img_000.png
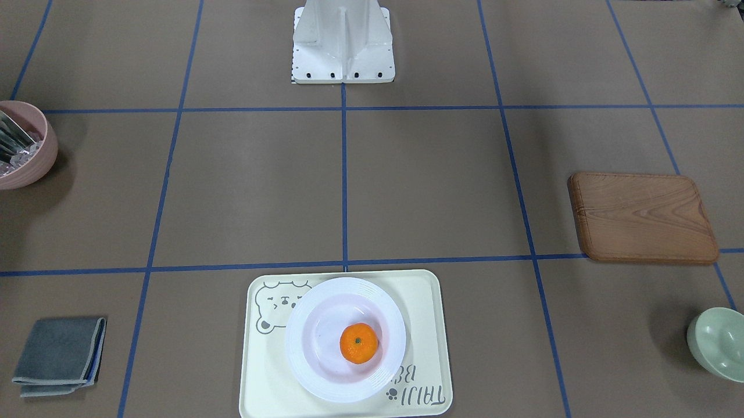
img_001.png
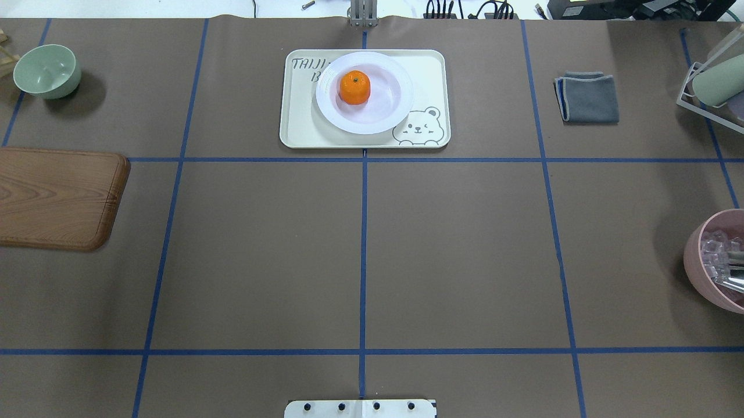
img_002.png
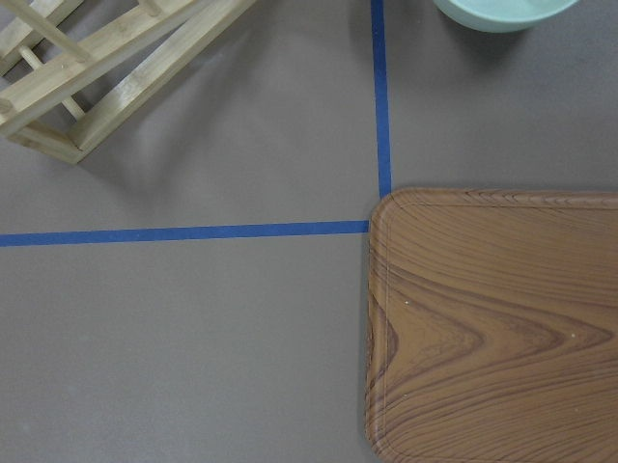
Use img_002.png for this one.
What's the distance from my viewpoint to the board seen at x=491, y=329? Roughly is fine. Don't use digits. Thirteen inches
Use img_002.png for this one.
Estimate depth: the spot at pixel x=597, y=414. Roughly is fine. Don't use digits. Thirteen inches
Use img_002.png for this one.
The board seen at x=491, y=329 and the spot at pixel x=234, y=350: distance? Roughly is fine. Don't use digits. Eight inches
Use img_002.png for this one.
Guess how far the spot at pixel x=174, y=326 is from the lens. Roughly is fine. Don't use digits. Fourteen inches
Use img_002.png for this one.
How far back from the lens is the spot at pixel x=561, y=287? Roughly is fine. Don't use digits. Thirteen inches
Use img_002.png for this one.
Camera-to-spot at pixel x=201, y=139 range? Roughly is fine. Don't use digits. Fourteen inches
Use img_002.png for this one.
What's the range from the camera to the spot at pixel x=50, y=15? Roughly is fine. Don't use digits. Fourteen inches
